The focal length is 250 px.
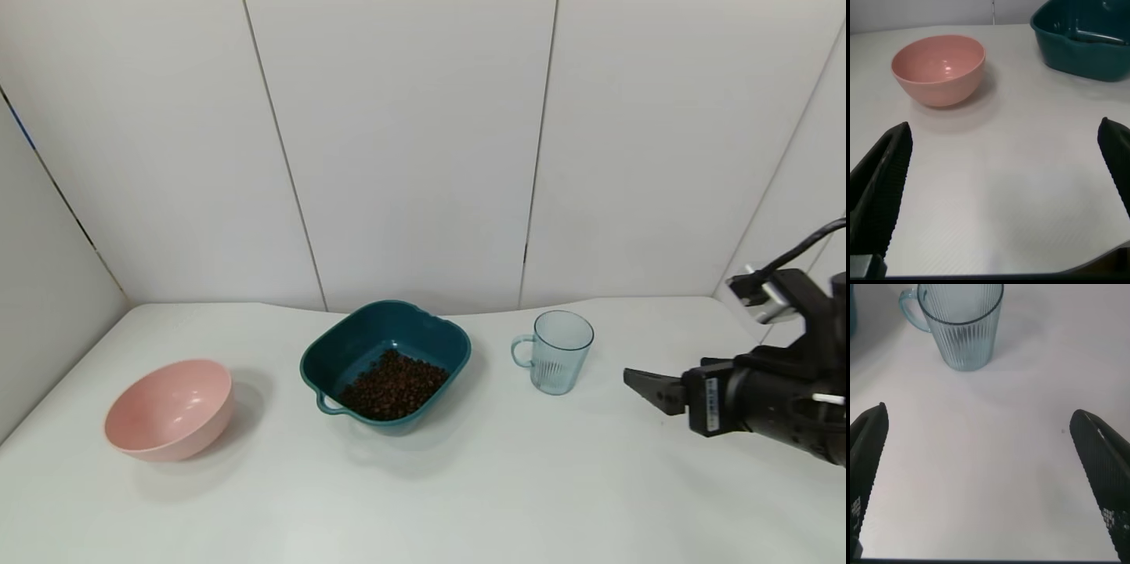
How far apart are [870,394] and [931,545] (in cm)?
20.6

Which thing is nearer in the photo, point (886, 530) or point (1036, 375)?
point (886, 530)

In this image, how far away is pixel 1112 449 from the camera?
0.100 meters

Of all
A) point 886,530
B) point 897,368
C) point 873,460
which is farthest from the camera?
point 897,368

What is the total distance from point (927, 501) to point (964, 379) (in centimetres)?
16.1

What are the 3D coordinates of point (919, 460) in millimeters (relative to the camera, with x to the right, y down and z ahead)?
(-87, 45, 303)

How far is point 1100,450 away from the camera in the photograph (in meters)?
0.106

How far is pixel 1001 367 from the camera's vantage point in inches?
13.37

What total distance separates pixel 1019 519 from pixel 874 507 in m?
0.170

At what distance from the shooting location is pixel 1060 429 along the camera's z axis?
31.9cm

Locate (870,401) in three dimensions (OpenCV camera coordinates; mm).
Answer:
(-160, -31, 321)

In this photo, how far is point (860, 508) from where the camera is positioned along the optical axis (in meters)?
0.087

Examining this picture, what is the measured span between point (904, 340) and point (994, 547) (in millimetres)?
292

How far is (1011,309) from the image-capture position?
36.5 cm

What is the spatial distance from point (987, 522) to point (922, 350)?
24.0 cm

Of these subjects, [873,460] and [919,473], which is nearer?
[873,460]

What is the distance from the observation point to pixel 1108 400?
332 mm

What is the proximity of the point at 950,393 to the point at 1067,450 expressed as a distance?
0.527 feet

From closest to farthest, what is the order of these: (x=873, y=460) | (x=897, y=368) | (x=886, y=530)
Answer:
(x=873, y=460) → (x=886, y=530) → (x=897, y=368)

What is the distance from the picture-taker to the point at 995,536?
0.283 meters

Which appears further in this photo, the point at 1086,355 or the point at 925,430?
the point at 1086,355

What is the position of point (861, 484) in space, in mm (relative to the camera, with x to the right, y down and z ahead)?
(-48, 22, 89)

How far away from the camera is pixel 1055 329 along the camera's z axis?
1.173ft
